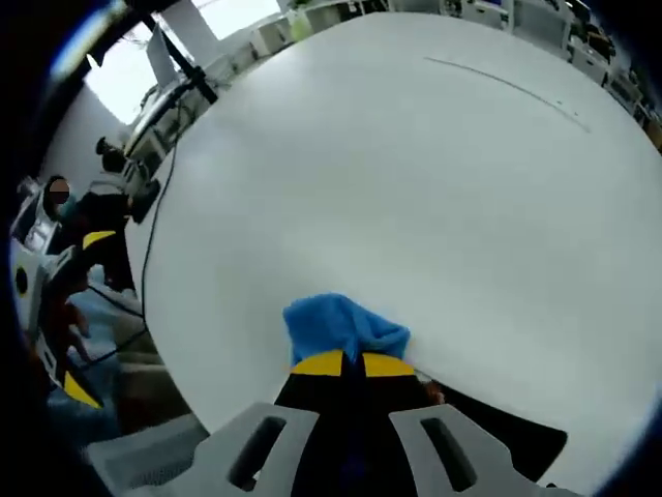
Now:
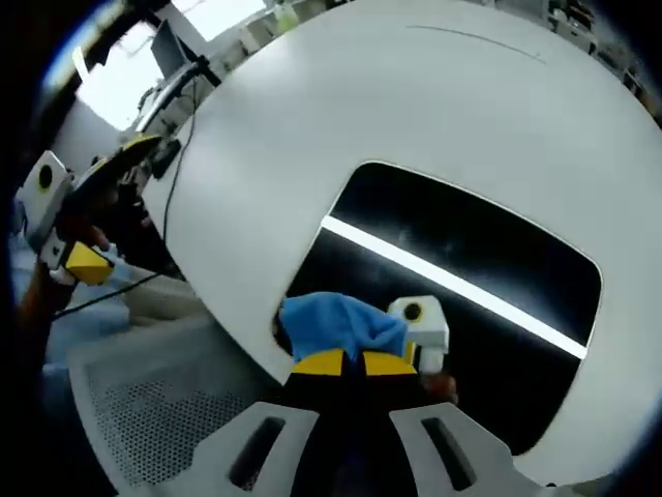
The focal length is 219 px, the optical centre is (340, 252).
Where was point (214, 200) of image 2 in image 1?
[185, 299]
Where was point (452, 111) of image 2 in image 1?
[473, 241]
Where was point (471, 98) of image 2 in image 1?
[501, 213]
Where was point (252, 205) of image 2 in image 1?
[221, 332]
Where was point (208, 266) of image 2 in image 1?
[186, 373]
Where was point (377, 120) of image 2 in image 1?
[368, 250]
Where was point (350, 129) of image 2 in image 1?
[331, 260]
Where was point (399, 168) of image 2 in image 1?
hidden
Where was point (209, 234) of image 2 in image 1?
[183, 339]
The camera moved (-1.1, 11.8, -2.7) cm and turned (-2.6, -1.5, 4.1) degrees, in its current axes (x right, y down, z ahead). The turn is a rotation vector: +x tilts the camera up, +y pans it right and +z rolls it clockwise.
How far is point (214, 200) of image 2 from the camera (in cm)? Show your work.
Match in image 1: (185, 299)
Lens distortion: too large to triangulate
Depth by eye ≈ 22.7 cm
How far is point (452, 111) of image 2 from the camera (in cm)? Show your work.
Match in image 1: (473, 241)
Lens distortion: too large to triangulate
Depth by eye ≈ 16.2 cm
